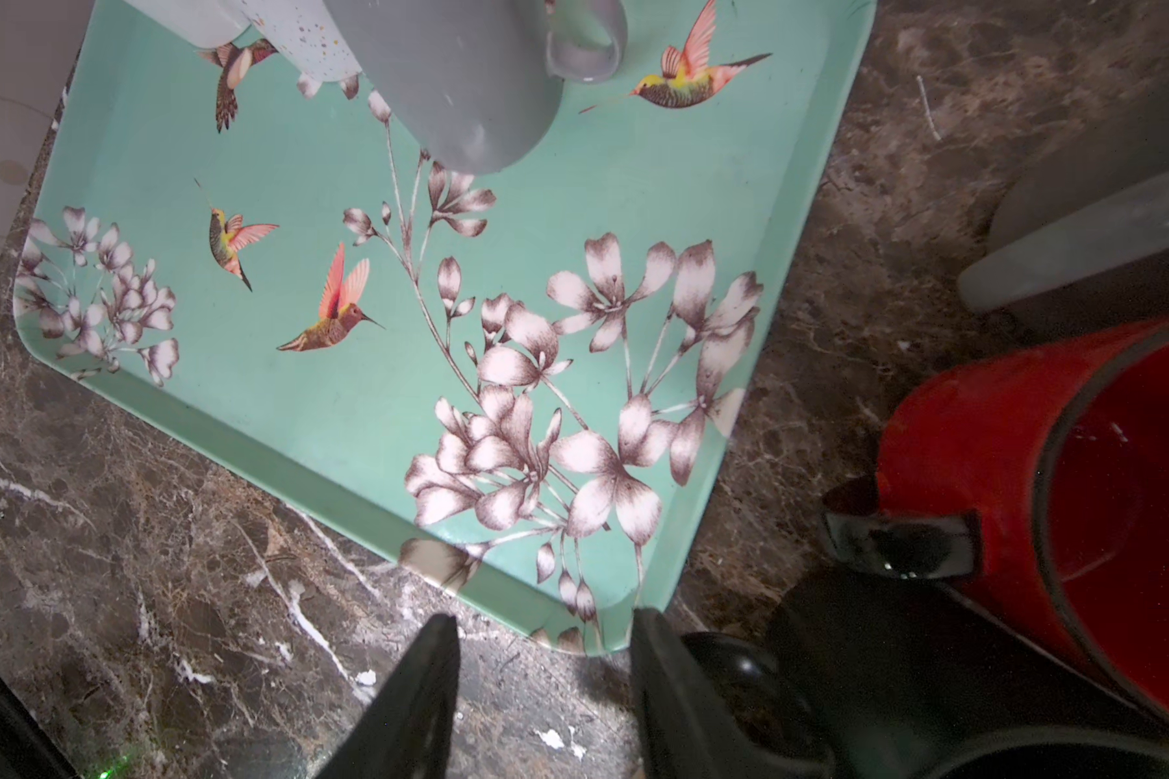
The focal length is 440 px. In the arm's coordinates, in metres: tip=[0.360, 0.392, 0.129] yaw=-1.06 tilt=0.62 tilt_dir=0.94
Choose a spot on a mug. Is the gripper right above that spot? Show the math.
Mug: pixel (1015, 496)
Spot straight below the gripper: (607, 525)
Error right in the image ~ 0.103 m
Error up in the image ~ 0.027 m
Image right, in the arm's axes = (cos(yaw), sin(yaw)) = (cos(-1.06), sin(-1.06)) = (0.489, -0.872)
Image up, in the arm's axes = (-sin(yaw), cos(yaw)) = (0.872, 0.489)
Move = error right * image right + error up * image up = 0.103 * (0.489, -0.872) + 0.027 * (0.872, 0.489) = (0.074, -0.077) m
New position = tip + move = (0.360, 0.392) + (0.074, -0.077) = (0.434, 0.315) m
Length of the move = sqrt(0.074**2 + (-0.077)**2) = 0.107 m
Lined up (within 0.02 m)? 0.107 >= 0.02, so no
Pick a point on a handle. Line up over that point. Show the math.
Handle: pixel (906, 547)
Spot straight below the gripper: (607, 525)
Error right in the image ~ 0.084 m
Error up in the image ~ 0.013 m (measured parallel to the ground, though from here the point appears below the landing spot)
Image right, in the arm's axes = (cos(yaw), sin(yaw)) = (cos(-1.06), sin(-1.06)) = (0.489, -0.872)
Image up, in the arm's axes = (-sin(yaw), cos(yaw)) = (0.872, 0.489)
Move = error right * image right + error up * image up = 0.084 * (0.489, -0.872) + 0.013 * (0.872, 0.489) = (0.052, -0.067) m
New position = tip + move = (0.360, 0.392) + (0.052, -0.067) = (0.412, 0.325) m
Length of the move = sqrt(0.052**2 + (-0.067)**2) = 0.085 m
Lined up before moving (within 0.02 m)? 0.085 >= 0.02, so no
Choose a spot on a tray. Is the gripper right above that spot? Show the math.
Tray: pixel (647, 190)
Spot straight below the gripper: (607, 525)
Error right in the image ~ 0.020 m
Error up in the image ~ 0.142 m
Image right, in the arm's axes = (cos(yaw), sin(yaw)) = (cos(-1.06), sin(-1.06)) = (0.489, -0.872)
Image up, in the arm's axes = (-sin(yaw), cos(yaw)) = (0.872, 0.489)
Move = error right * image right + error up * image up = 0.020 * (0.489, -0.872) + 0.142 * (0.872, 0.489) = (0.134, 0.052) m
New position = tip + move = (0.360, 0.392) + (0.134, 0.052) = (0.494, 0.444) m
Length of the move = sqrt(0.134**2 + 0.052**2) = 0.144 m
Lined up (within 0.02 m)? 0.144 >= 0.02, so no
